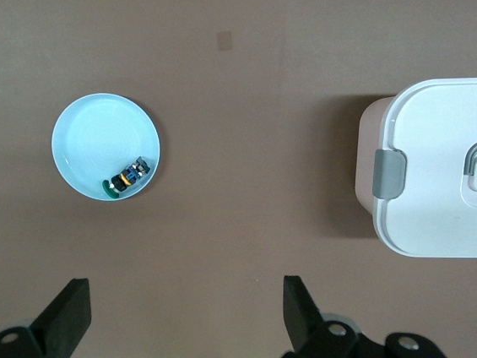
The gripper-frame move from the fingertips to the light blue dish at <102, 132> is 7 inches left, 3 inches up and 16 inches forward.
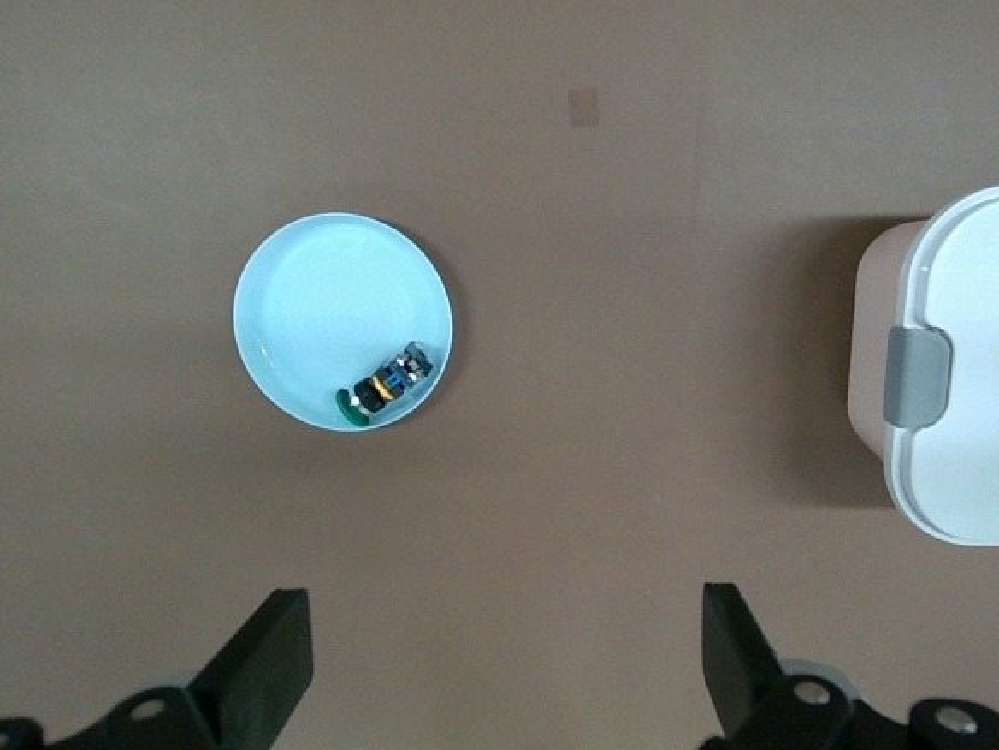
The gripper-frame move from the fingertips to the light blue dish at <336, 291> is 7 inches left, 3 inches up and 16 inches forward.
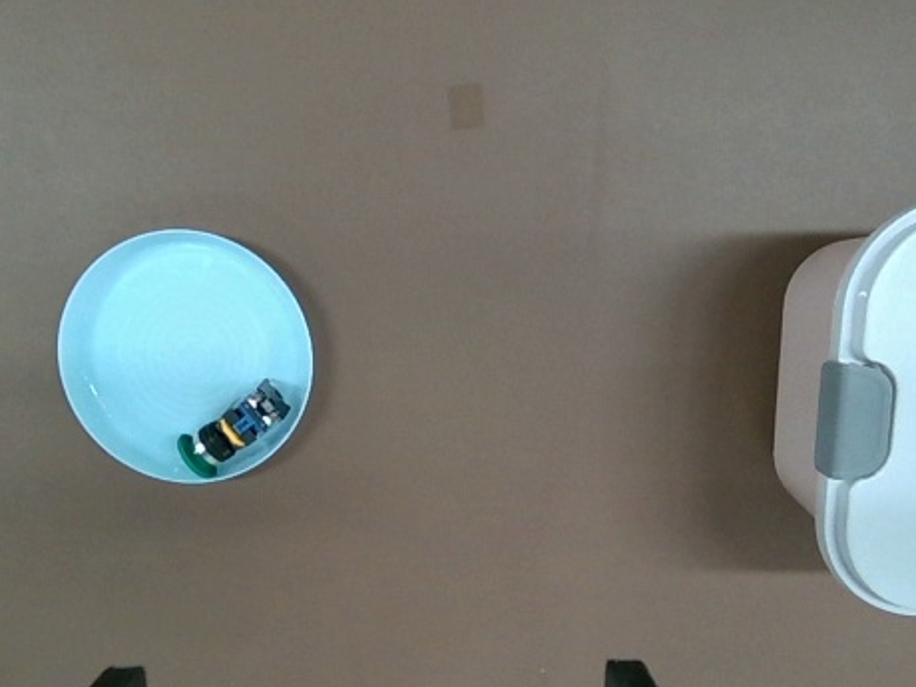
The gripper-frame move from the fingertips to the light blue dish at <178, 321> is 7 inches left, 3 inches up and 16 inches forward.
